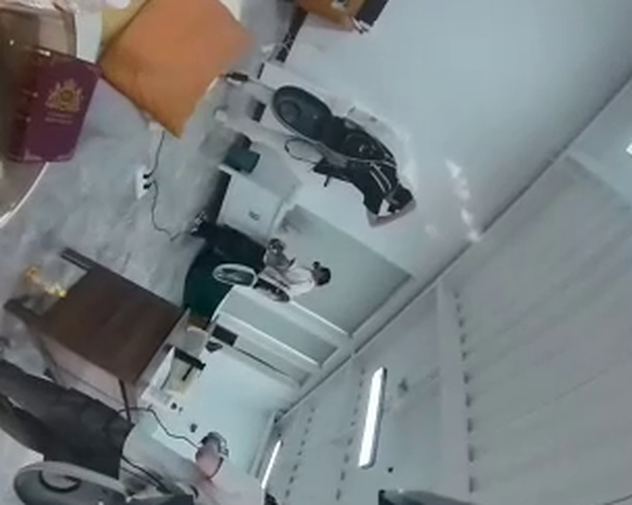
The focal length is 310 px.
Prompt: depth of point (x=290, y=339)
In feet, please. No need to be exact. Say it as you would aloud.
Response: Eighteen feet

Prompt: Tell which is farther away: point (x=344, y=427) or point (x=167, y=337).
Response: Point (x=344, y=427)

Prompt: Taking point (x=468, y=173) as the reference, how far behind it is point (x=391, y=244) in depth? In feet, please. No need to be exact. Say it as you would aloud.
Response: Two feet

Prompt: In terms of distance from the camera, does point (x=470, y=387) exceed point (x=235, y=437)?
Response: No

